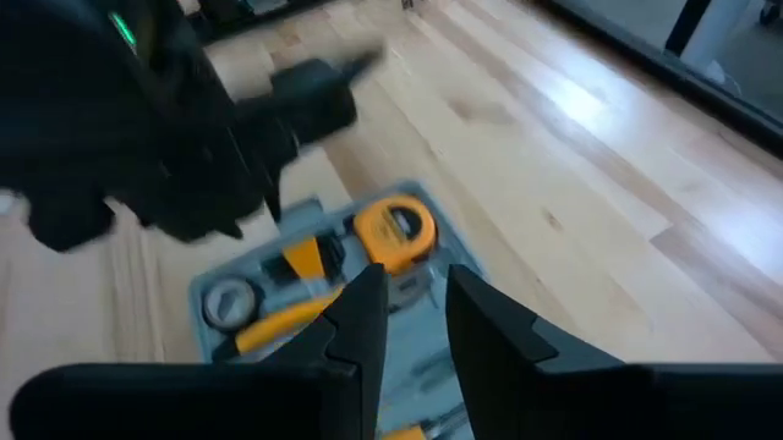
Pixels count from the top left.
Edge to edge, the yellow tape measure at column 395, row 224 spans 6.0 centimeters.
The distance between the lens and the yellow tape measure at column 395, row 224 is 31.5 centimeters.
